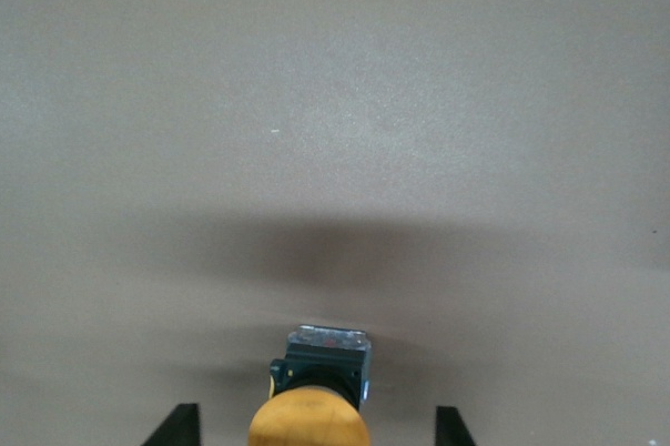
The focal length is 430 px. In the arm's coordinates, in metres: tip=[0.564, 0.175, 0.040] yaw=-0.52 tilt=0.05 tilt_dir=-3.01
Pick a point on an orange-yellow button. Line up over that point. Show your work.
Orange-yellow button: pixel (308, 445)
Where the gripper would land: (321, 419)
Gap right in the image: about 0.000 m
Gap up in the image: about 0.008 m (as if seen from straight overhead; perspective puts the point's pixel below the landing spot)
Image right, in the arm's axes = (cos(yaw), sin(yaw)) = (cos(-0.52), sin(-0.52)) = (0.868, -0.497)
Image up, in the arm's axes = (-sin(yaw), cos(yaw)) = (0.497, 0.868)
Move = gap right * image right + gap up * image up = 0.000 * (0.868, -0.497) + 0.008 * (0.497, 0.868) = (0.004, 0.007) m
New position = tip + move = (0.564, 0.175) + (0.004, 0.007) = (0.568, 0.182) m
Length of the move = sqrt(0.004^2 + 0.007^2) = 0.008 m
Lined up already (within 0.02 m)? 0.008 < 0.02, so yes
